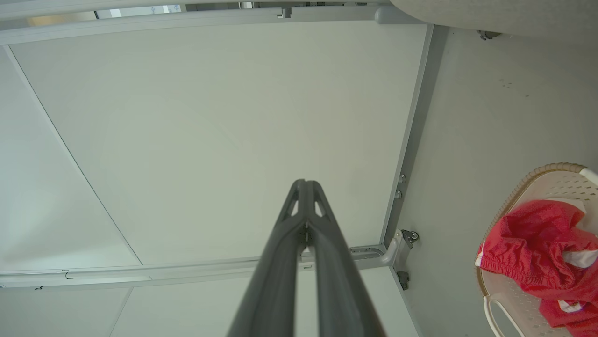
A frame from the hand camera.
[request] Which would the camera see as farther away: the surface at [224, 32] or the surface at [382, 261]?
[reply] The surface at [382, 261]
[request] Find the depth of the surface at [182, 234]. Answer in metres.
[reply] 0.994 metres
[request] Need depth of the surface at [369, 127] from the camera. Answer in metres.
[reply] 0.794 metres
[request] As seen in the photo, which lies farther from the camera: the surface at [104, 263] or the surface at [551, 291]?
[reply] The surface at [104, 263]
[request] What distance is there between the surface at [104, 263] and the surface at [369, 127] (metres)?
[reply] 1.335 metres
